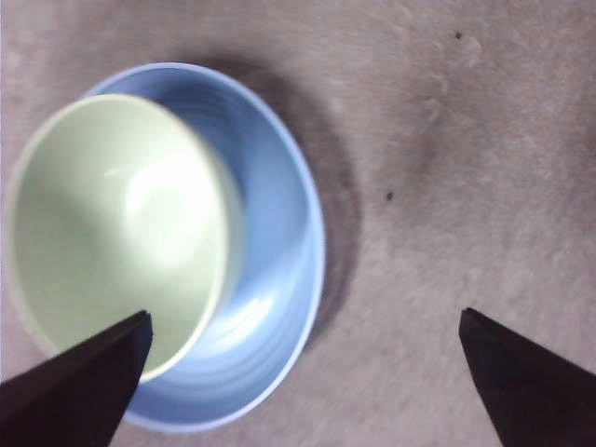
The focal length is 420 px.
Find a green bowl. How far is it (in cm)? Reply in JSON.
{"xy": [125, 221], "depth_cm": 26.3}
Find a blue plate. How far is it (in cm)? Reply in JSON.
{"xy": [251, 345], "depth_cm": 23.7}
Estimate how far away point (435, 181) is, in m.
0.202
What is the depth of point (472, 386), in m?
0.200
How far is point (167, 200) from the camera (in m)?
0.252
